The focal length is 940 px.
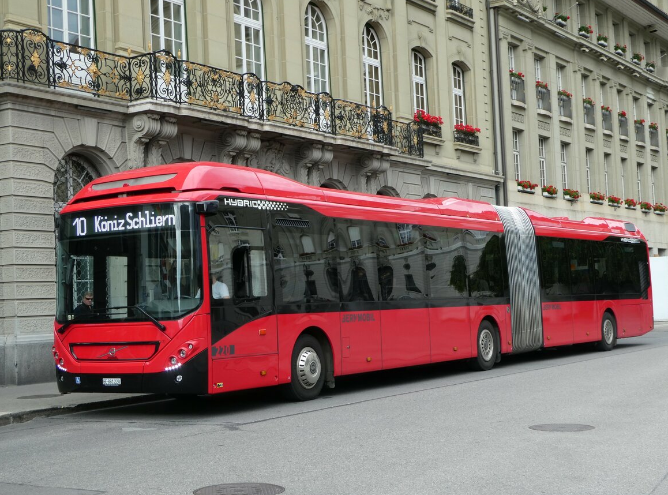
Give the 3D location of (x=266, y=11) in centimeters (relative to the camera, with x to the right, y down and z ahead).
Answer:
(-172, -596, 2391)

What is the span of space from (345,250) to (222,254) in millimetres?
3071

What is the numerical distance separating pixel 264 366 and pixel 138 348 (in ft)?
5.82

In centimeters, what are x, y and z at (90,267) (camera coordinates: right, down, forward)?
(-315, 26, 1221)

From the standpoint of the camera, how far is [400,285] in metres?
16.1

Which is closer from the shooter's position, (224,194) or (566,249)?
(224,194)

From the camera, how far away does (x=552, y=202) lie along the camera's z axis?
37.6 meters

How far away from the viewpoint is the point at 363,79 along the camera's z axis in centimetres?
2722

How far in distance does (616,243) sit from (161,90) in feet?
41.6

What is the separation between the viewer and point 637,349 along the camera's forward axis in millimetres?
23342

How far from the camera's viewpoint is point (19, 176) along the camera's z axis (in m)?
16.9

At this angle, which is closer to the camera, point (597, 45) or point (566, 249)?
point (566, 249)

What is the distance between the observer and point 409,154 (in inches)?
1088

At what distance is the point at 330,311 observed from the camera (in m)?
14.1

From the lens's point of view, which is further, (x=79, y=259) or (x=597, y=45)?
(x=597, y=45)

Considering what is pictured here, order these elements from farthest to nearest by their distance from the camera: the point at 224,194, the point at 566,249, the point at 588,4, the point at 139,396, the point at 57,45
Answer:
1. the point at 588,4
2. the point at 566,249
3. the point at 57,45
4. the point at 139,396
5. the point at 224,194

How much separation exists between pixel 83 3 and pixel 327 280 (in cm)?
884

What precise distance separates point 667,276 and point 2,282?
95.2ft

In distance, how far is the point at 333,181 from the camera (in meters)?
24.9

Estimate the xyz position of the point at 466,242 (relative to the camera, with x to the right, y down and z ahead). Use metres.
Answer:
(2.62, -0.10, 18.61)

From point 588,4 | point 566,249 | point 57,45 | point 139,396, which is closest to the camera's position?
point 139,396

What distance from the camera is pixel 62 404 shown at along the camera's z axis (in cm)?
1315

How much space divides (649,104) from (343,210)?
38462 mm
